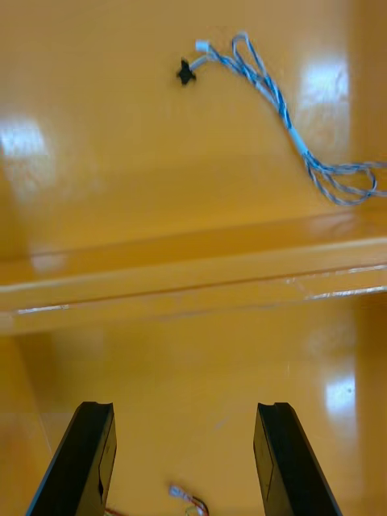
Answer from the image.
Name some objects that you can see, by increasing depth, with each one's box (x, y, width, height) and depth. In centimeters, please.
1. black star-shaped plastic part: [177, 59, 19, 26]; 20.6 cm
2. blue white cable bundle: [189, 32, 198, 174]; 22.3 cm
3. red wire with connector: [169, 485, 41, 31]; 29.3 cm

